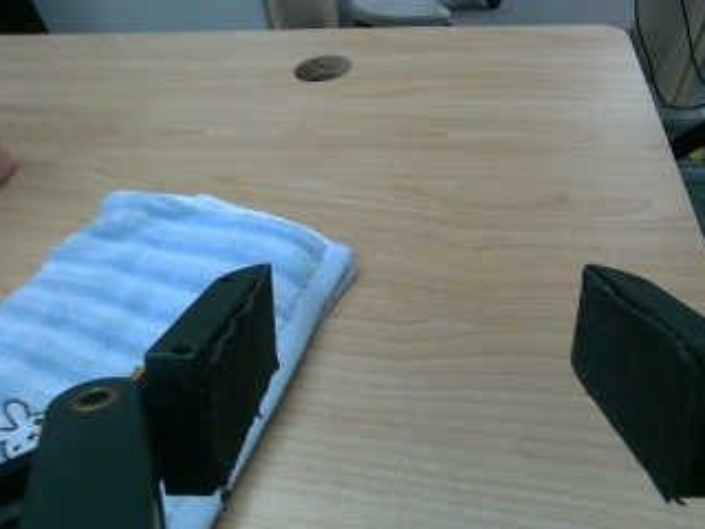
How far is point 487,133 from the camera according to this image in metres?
0.306

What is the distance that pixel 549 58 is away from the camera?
36.8 cm

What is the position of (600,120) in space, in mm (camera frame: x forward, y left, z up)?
(301, -162, 94)

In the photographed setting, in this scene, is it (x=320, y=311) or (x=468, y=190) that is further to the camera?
(x=468, y=190)

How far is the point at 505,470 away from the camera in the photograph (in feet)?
0.539

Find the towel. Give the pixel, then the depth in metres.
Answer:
[128, 287], 0.230 metres

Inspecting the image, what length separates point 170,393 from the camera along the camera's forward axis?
0.068m

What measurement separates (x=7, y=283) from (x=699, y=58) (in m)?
1.590

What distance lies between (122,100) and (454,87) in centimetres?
27.5

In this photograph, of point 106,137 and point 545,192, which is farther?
point 106,137

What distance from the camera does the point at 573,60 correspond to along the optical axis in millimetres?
359

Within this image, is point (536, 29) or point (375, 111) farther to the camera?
point (536, 29)

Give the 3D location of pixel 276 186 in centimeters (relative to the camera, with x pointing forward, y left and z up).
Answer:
(29.8, 4.6, 4.8)

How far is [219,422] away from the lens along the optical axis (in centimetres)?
7.2

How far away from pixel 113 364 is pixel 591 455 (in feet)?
0.613

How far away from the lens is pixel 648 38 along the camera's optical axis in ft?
4.735

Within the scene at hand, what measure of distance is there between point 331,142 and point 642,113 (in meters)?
0.206

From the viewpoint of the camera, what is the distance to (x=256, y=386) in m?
0.088
